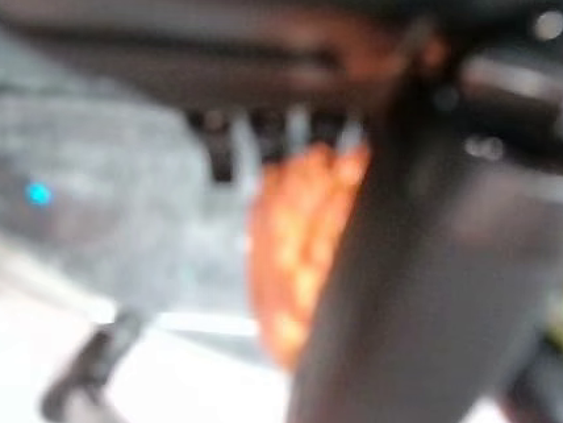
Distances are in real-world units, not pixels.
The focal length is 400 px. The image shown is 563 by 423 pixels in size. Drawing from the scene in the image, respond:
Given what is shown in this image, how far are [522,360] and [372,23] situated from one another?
0.199 m

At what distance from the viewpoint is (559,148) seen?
49 millimetres

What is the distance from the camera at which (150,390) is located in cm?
62.2

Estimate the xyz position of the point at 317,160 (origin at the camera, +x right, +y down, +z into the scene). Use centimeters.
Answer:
(1.2, -1.7, 13.7)

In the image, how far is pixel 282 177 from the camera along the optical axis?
13.8 cm

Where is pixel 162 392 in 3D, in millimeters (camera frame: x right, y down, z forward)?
(-189, 287, 632)

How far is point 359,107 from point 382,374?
0.043 m

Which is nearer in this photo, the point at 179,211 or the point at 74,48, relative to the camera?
the point at 74,48

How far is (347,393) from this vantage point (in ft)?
0.215

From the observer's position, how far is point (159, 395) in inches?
24.85

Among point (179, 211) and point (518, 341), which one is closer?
point (518, 341)

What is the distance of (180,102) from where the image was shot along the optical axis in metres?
0.069

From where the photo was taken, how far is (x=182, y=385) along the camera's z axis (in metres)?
0.652

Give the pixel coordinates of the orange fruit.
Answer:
(303, 231)

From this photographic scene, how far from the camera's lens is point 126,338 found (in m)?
0.595

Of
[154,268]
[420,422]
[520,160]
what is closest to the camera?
[520,160]

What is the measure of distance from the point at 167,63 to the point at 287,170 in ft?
0.270

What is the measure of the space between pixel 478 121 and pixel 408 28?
0.015 m
